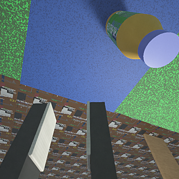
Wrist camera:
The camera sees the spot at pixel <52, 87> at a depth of 297 millimeters.
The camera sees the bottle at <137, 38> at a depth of 114 millimeters.
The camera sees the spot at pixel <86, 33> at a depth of 227 millimeters.
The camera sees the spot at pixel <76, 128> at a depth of 1567 millimeters.
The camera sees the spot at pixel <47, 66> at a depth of 263 millimeters.
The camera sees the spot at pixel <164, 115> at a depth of 377 millimeters.
